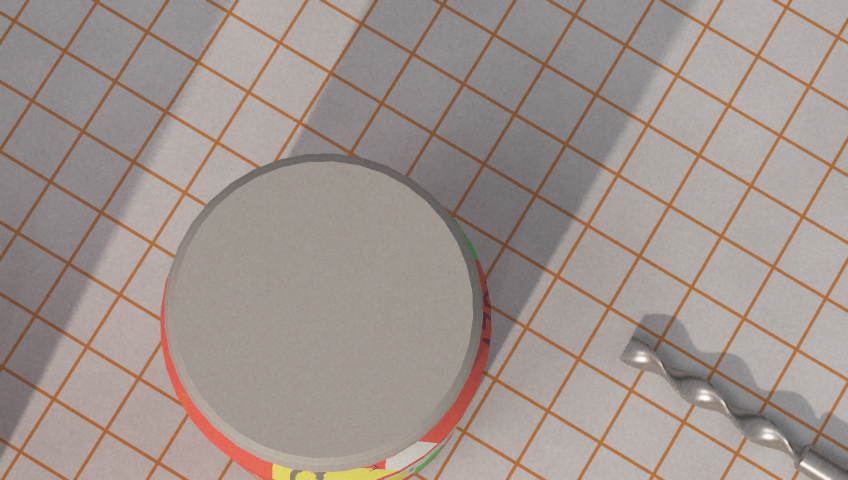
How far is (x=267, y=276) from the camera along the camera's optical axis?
38.2cm

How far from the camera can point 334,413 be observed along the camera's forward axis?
378 mm

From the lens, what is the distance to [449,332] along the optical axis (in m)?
0.381

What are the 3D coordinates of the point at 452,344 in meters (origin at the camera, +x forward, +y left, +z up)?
(0.381, -0.005, -0.020)

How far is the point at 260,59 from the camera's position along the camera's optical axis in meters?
0.494

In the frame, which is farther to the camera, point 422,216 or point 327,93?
point 327,93

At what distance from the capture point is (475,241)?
1.600 feet

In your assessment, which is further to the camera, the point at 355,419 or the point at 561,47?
the point at 561,47

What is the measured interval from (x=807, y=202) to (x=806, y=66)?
0.034 meters

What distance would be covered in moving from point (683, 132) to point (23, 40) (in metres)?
0.163

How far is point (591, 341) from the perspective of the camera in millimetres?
484

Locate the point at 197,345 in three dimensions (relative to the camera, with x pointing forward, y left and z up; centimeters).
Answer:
(38.0, 4.3, -2.0)

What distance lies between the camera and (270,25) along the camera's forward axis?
1.624ft

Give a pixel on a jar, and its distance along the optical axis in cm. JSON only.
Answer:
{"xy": [326, 321], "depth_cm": 38.1}

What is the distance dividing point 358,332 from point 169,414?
0.112 meters

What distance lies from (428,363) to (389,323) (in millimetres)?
11

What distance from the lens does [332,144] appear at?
491 mm

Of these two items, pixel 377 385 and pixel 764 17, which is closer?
pixel 377 385
